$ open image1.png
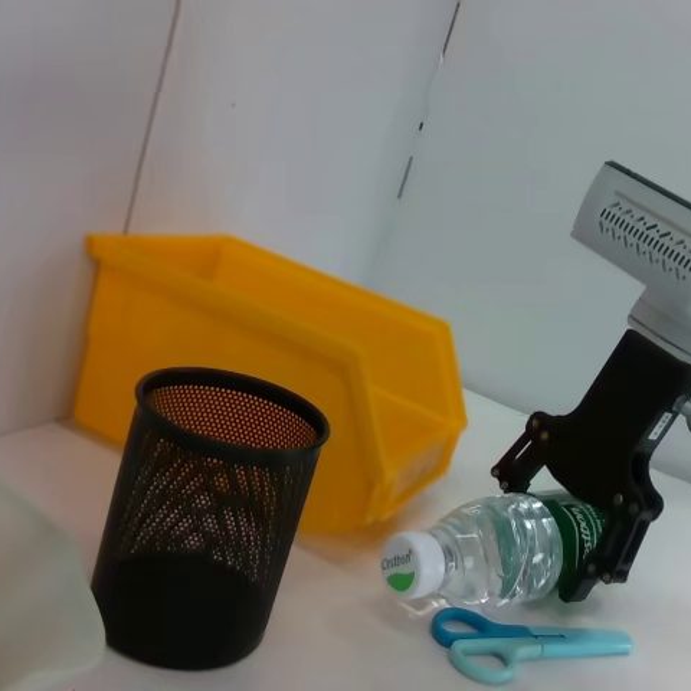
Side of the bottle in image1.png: right.
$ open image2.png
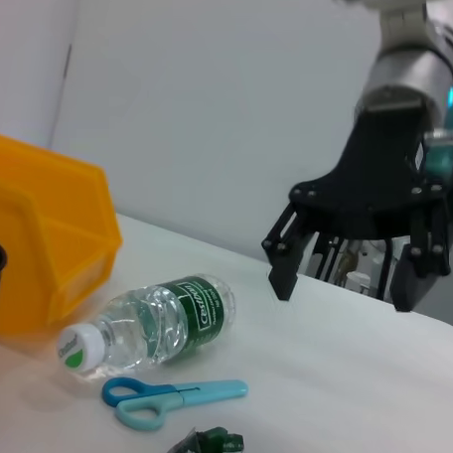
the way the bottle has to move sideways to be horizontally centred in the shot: right.
